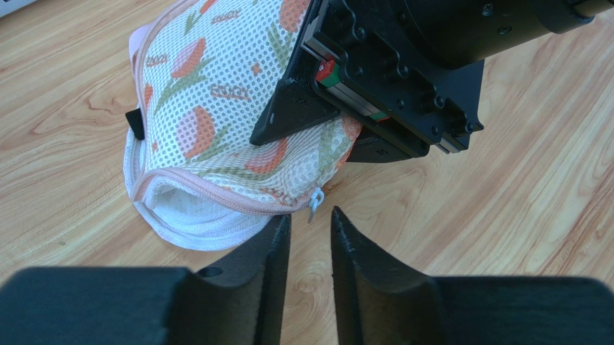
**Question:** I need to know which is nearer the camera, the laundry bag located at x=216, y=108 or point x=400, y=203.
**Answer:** laundry bag located at x=216, y=108

